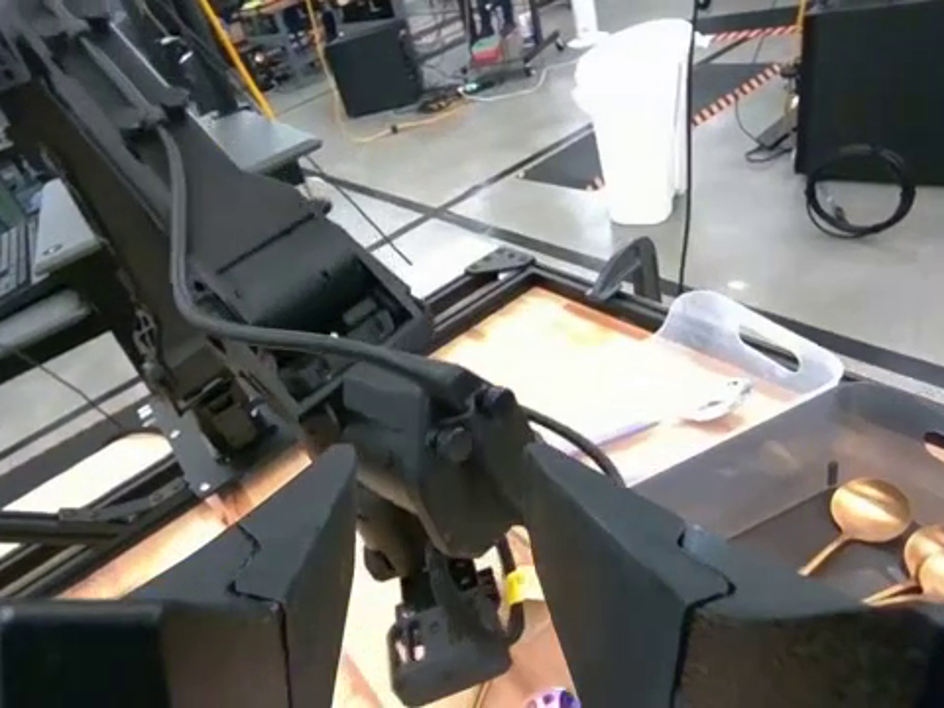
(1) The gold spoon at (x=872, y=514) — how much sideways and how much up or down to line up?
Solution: Right by 278 mm, down by 165 mm.
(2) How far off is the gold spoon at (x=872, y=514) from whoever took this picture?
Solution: Roughly 378 mm.
